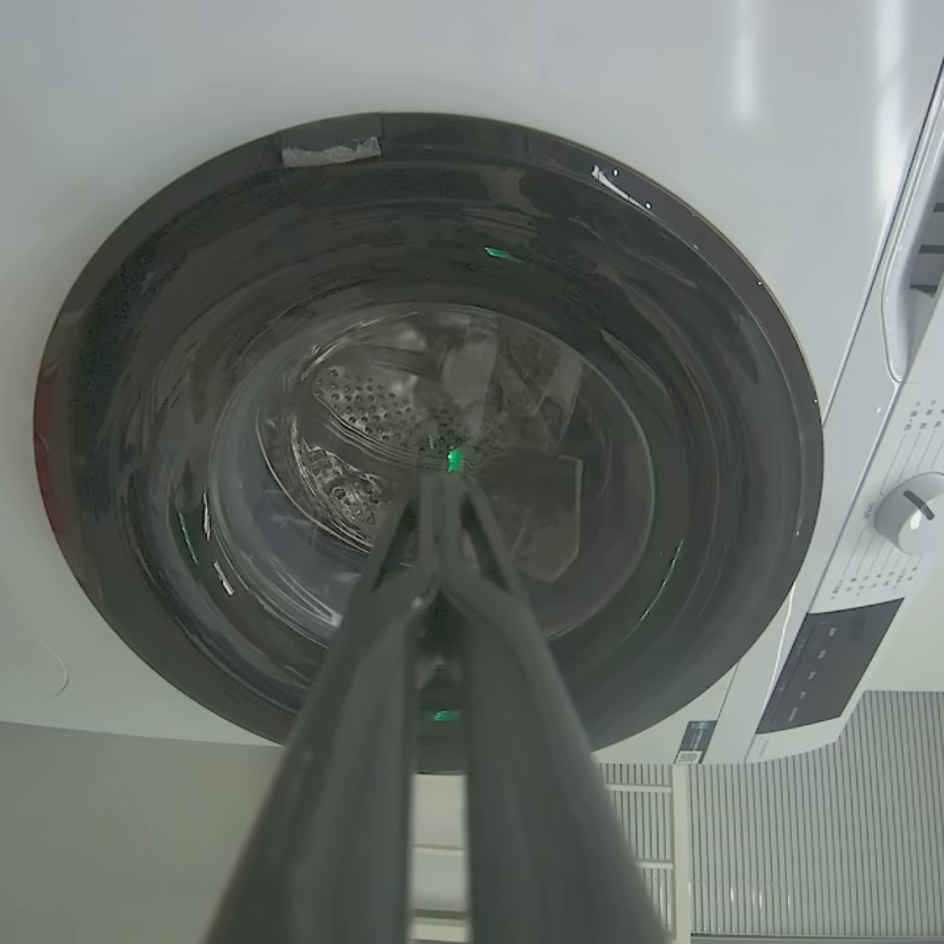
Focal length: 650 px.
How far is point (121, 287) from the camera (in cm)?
34.9
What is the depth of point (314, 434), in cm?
46.4
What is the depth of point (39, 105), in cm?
33.2
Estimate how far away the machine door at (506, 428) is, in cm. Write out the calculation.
True span ≈ 47.9 cm
Opposite edges: (35, 424), (819, 431)
Span in the image = √((819 - 35)² + (431 - 424)²) = 784 px
Depth = focal length × true span / span in the image = 650 × 47.9 / 784 = 39.7 cm
